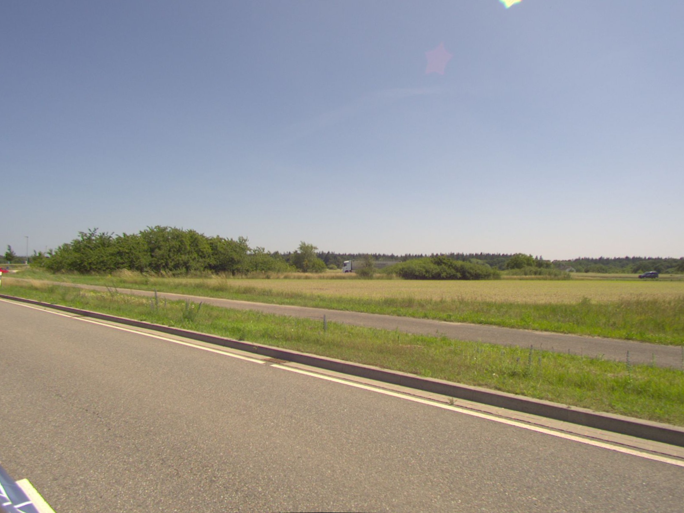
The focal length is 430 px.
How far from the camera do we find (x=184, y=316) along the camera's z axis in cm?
1101

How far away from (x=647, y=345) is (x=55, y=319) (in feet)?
47.4

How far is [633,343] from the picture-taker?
8877mm

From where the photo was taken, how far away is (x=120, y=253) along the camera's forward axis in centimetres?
6811

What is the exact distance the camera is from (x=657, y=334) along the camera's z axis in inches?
371

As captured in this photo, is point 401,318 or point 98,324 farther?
point 401,318

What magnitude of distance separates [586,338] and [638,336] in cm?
116

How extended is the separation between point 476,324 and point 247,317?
607cm

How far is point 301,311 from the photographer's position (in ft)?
46.0

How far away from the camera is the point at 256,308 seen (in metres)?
14.8

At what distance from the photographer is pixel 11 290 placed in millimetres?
22343

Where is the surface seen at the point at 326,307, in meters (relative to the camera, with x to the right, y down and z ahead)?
(-0.57, 1.79, 15.43)

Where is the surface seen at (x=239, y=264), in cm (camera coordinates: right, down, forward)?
(-1771, 131, 7306)

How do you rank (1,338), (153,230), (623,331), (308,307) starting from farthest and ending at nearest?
(153,230) > (308,307) > (623,331) > (1,338)

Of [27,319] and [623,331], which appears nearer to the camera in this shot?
[623,331]

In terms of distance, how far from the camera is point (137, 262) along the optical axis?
65.3m

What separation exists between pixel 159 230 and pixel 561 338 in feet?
240

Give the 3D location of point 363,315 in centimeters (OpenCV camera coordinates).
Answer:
(64, 177, 1311)

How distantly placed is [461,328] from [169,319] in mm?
7597

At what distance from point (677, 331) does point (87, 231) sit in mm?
73334

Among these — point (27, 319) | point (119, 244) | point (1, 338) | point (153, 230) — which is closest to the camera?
point (1, 338)

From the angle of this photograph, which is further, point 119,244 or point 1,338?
point 119,244

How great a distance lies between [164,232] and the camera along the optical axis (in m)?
71.3
